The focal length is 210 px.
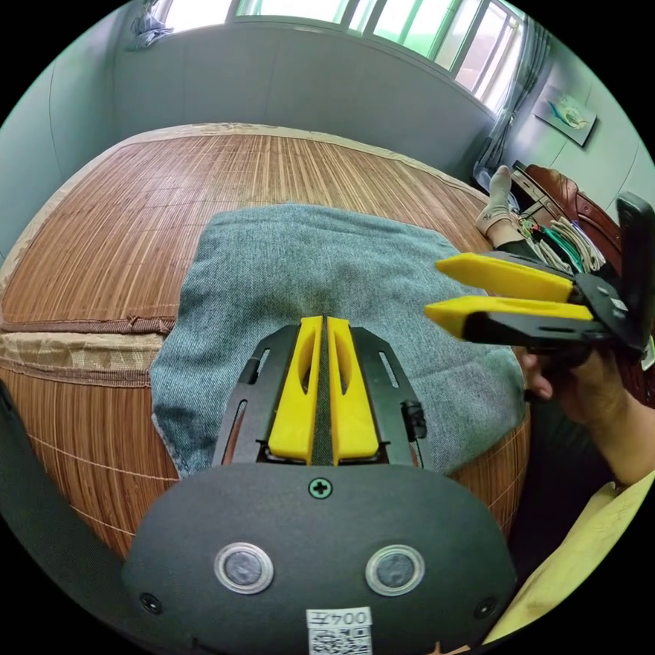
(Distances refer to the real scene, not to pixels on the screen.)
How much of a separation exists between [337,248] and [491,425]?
0.233m

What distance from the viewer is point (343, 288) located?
18.8 cm

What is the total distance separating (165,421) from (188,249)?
0.194m

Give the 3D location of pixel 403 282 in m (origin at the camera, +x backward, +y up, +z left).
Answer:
(-0.213, 0.048, -0.081)

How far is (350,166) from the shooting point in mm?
445

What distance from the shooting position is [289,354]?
9.5cm

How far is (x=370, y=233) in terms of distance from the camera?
243 millimetres

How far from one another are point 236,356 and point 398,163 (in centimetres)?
81.3

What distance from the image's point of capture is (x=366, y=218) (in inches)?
9.84

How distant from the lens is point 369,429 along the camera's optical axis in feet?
0.224

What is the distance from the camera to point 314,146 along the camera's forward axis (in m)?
0.475

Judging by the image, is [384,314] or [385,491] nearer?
[385,491]

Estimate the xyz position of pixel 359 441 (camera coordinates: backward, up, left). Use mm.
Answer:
(-65, -38, -11)

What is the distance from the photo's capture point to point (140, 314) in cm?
15.6

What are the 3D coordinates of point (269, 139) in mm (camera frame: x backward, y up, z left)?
(-443, 540, 161)

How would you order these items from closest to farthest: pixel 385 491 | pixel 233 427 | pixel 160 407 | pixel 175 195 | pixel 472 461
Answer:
pixel 385 491 < pixel 233 427 < pixel 160 407 < pixel 472 461 < pixel 175 195

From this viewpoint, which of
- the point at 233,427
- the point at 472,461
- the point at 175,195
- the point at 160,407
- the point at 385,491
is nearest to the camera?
the point at 385,491

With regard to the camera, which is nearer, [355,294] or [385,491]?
[385,491]

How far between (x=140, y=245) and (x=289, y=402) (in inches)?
11.22

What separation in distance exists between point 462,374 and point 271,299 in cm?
18.6

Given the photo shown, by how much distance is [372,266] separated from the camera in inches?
8.24

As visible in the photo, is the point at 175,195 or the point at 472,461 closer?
the point at 472,461

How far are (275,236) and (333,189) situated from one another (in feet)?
0.820
